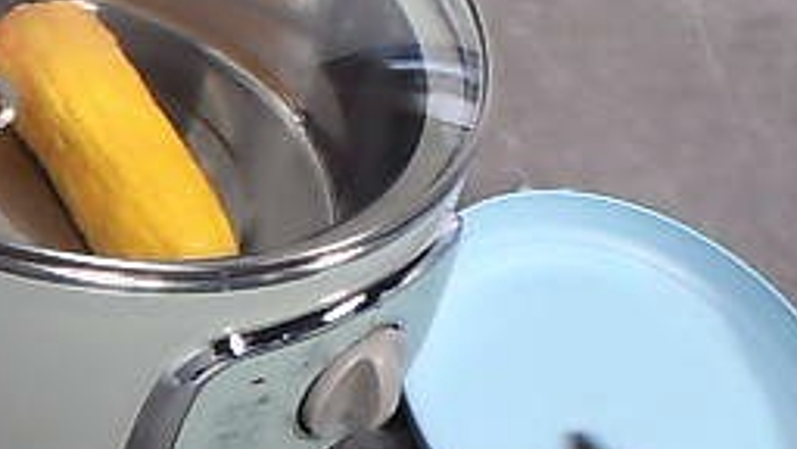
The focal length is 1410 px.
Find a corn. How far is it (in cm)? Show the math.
Pixel: (110, 132)
Edge pixels: (48, 180), (163, 107)
Apparent span = sqrt((163 - 48)**2 + (180 - 107)**2) = 136 px
Actual span ~ 4.3 cm
Distance = focal length * actual span / apparent span = 1410 * 4.3 / 136 = 44.6 cm
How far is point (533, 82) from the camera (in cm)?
69.4
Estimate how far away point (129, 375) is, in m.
0.36
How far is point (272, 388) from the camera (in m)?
0.38
